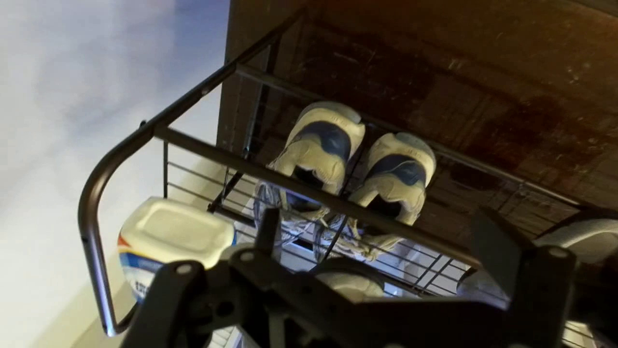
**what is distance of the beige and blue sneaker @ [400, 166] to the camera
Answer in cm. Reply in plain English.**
45.7cm from the camera.

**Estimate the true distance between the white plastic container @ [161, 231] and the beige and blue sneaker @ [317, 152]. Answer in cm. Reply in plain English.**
Looks like 19.4cm.

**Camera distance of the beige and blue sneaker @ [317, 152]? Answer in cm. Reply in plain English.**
Roughly 43.1cm.

